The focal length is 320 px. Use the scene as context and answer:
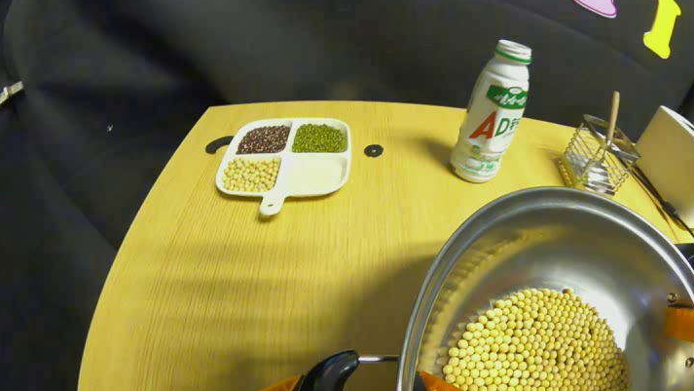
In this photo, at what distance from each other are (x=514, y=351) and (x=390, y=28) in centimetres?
55.7

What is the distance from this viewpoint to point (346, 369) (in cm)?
10.6

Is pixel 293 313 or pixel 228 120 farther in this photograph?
pixel 228 120

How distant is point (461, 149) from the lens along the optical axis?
35.7cm

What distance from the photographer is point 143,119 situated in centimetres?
50.6

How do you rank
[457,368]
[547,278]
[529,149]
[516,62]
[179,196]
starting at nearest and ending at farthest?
[457,368]
[547,278]
[516,62]
[179,196]
[529,149]

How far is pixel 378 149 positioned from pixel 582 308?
1.059 ft

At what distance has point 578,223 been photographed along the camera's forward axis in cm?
18.6

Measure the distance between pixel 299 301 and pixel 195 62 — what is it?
1.576ft

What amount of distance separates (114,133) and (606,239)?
0.774m

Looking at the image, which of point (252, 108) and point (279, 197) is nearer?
point (279, 197)

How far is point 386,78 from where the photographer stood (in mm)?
552

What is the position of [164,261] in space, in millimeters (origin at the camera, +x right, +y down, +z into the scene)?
(-184, 69, 269)

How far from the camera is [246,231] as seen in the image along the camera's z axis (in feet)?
0.993

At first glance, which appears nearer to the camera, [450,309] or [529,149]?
[450,309]

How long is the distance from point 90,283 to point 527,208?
703mm

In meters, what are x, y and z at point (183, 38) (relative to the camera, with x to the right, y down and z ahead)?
(-0.274, -0.313, 0.414)

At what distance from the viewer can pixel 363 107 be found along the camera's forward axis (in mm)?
515

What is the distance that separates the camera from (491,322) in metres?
0.180

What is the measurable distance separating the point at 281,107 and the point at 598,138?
49.0cm

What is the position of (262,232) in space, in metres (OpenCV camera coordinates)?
(-0.085, 0.041, 0.302)

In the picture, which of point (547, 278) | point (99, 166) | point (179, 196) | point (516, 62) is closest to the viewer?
point (547, 278)

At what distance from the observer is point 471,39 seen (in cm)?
49.1
